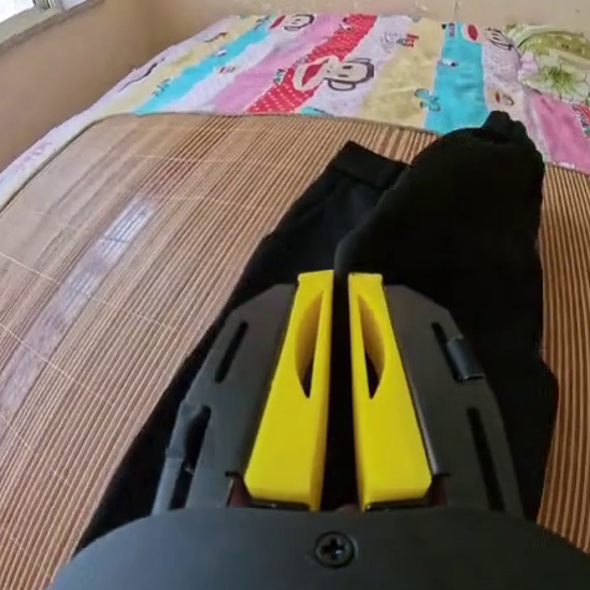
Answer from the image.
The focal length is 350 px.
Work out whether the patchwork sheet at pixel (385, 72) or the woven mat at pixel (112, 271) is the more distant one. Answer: patchwork sheet
